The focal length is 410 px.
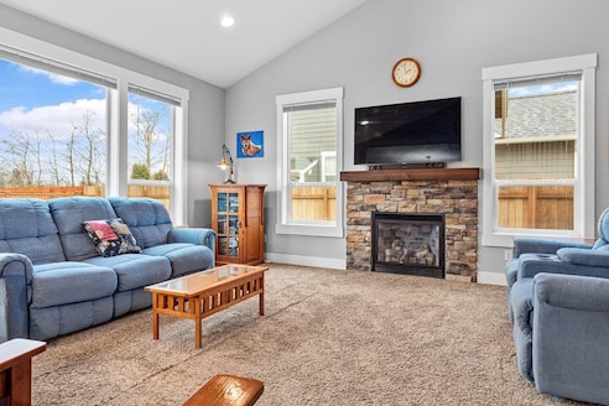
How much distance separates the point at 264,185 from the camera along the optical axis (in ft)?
18.1

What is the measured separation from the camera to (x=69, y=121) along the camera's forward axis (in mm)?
4119

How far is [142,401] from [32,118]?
10.1 ft

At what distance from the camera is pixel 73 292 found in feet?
9.01

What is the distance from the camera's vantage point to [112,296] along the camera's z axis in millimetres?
3052

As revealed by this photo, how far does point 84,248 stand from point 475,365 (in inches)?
125

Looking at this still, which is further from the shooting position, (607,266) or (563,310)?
(607,266)

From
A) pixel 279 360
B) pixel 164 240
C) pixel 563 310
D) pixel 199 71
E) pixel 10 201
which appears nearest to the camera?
pixel 563 310

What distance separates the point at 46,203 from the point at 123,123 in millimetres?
1353

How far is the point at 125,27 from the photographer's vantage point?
4.18 meters

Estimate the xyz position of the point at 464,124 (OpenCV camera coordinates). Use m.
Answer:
(1.77, -0.87, 4.47)

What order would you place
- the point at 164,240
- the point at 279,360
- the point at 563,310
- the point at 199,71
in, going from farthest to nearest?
the point at 199,71
the point at 164,240
the point at 279,360
the point at 563,310

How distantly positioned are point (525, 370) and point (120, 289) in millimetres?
2699

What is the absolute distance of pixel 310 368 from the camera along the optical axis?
2235mm

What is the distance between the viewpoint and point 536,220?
14.0 feet

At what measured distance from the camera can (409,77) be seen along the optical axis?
4.74m

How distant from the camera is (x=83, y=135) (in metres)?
4.25

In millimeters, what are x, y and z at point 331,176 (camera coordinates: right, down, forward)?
(352, -349, 5352)

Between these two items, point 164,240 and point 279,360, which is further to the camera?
point 164,240

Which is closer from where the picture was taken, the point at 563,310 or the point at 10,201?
the point at 563,310

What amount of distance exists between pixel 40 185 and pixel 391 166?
3.66 meters

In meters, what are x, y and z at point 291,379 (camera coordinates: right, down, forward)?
(-0.06, 0.90, 2.10)

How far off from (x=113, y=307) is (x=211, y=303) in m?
0.85
